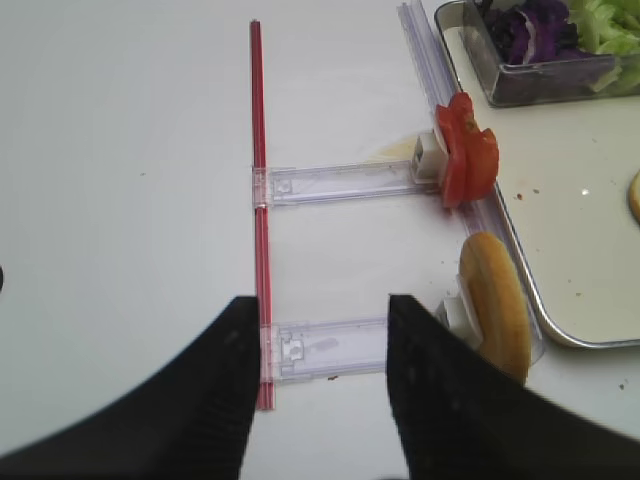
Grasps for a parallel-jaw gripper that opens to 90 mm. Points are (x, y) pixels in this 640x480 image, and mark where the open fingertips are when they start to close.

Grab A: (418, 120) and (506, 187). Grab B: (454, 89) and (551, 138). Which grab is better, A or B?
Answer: A

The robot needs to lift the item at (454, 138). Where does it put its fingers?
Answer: [[405, 132], [511, 179]]

